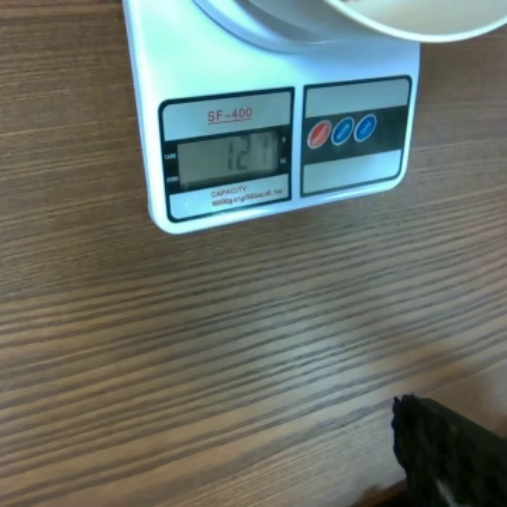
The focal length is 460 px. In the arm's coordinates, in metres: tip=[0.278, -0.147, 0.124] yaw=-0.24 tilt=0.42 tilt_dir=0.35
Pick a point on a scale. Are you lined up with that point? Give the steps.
Scale: at (275, 100)
Where the gripper would land: (90, 261)
Gap right in the picture ≈ 0.084 m
Gap up in the picture ≈ 0.077 m
Picture right, in the arm's axes = (cos(yaw), sin(yaw)) = (cos(-0.24), sin(-0.24)) = (0.971, -0.238)
Picture up, in the arm's axes = (-sin(yaw), cos(yaw)) = (0.238, 0.971)
Move = gap right * picture right + gap up * picture up = 0.084 * (0.971, -0.238) + 0.077 * (0.238, 0.971) = (0.100, 0.055) m
Goal = tip + move = (0.278, -0.147) + (0.100, 0.055) = (0.378, -0.092) m
Distance to move = sqrt(0.100^2 + 0.055^2) = 0.114 m
Lined up (within 0.02 m)? 0.114 >= 0.02, so no
